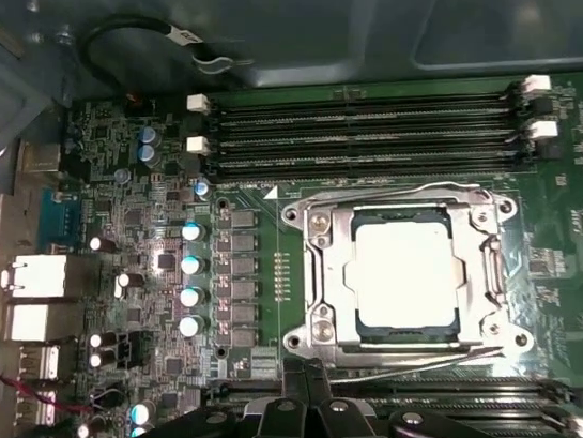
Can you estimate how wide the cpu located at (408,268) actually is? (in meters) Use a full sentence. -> Side to side, the width of the cpu located at (408,268) is about 0.048 m.
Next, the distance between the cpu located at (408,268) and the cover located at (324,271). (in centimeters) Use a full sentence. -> From the cpu located at (408,268) to the cover located at (324,271) it is 3.5 cm.
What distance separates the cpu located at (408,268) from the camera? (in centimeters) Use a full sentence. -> Measured from the camera, the cpu located at (408,268) is 17.6 cm away.
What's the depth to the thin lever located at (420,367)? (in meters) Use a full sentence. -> Measured from the camera, the thin lever located at (420,367) is 0.174 m away.
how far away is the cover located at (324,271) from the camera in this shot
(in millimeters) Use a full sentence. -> The distance from the camera to the cover located at (324,271) is 182 mm.
